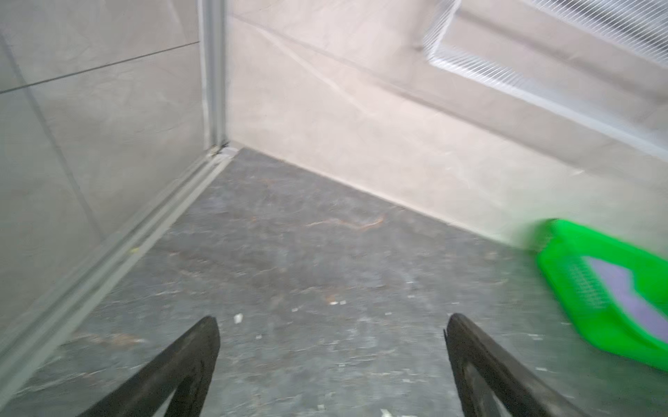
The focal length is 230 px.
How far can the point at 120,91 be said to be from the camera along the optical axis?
30.3cm

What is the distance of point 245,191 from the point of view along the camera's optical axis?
450 millimetres

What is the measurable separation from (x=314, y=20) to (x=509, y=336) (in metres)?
0.612

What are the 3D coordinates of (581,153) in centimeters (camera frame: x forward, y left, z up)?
(47.2, -50.3, 8.6)

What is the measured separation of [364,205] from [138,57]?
0.436 m

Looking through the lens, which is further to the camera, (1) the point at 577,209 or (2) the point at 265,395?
(1) the point at 577,209

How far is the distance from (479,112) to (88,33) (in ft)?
1.923

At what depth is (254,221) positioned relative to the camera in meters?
0.408

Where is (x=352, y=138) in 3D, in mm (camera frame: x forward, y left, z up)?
(528, -42, 128)

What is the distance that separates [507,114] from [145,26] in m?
0.606

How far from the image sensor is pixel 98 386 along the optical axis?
221 mm

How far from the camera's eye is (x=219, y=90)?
49.0 cm

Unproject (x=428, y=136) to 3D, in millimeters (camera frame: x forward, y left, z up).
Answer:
(499, -202, 125)

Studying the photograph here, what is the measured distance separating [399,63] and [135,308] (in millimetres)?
522

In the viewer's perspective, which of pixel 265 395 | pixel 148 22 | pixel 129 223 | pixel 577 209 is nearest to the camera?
pixel 265 395

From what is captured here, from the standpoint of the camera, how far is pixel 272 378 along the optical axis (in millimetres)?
263

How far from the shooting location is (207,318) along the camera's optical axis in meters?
0.087

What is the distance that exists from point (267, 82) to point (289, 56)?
2.70 inches

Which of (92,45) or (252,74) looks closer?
(92,45)

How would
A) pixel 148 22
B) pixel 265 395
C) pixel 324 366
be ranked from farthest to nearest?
pixel 148 22 > pixel 324 366 > pixel 265 395

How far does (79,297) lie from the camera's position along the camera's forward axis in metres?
0.273

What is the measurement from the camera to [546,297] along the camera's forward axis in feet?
1.608
